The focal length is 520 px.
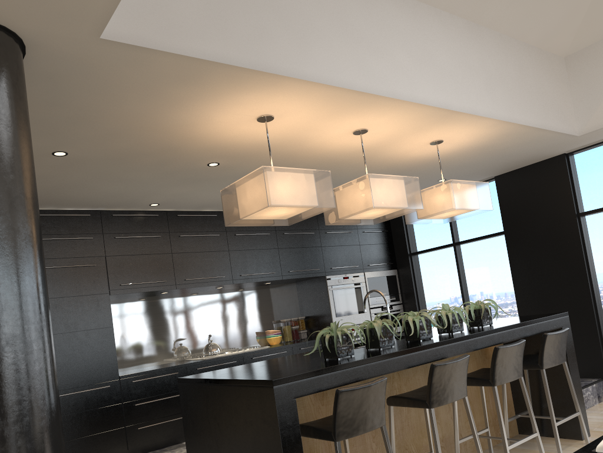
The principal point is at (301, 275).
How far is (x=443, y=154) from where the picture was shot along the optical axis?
5128mm

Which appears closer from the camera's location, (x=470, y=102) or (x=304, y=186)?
(x=304, y=186)

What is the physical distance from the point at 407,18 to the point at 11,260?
3.14 meters

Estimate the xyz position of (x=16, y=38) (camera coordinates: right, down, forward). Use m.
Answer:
(-1.24, -1.03, 2.25)

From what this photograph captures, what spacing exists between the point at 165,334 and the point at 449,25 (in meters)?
4.44

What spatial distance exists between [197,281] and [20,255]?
12.4 ft

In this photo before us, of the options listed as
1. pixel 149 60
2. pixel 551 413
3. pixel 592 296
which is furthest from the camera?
pixel 592 296

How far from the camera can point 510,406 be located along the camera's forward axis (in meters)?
4.79

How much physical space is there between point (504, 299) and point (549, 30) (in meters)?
3.17

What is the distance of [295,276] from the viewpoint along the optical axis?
22.0ft

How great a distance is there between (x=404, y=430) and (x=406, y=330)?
0.79 m

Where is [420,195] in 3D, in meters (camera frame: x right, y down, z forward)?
(0.92, -0.62, 4.01)

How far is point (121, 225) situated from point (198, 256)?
0.91 m

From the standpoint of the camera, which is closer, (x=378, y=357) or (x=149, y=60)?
(x=149, y=60)

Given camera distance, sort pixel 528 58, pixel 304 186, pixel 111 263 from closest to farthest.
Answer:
1. pixel 304 186
2. pixel 528 58
3. pixel 111 263

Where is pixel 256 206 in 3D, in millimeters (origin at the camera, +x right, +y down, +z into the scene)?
(-280, -432, 3232)

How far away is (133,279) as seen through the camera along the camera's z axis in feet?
17.8

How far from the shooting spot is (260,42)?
2910mm

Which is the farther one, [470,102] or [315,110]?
[470,102]

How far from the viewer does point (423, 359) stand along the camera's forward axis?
3.31 metres

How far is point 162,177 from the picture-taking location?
4.57 m

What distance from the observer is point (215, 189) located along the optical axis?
521 centimetres

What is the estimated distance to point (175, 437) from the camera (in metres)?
5.45
